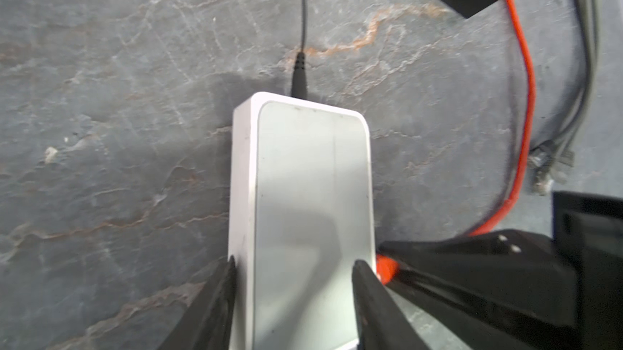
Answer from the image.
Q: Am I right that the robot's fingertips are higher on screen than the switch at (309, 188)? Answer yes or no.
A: no
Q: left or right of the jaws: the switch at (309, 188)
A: right
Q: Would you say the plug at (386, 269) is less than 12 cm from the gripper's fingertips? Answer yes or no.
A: yes
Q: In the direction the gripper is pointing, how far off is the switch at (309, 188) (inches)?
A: 1
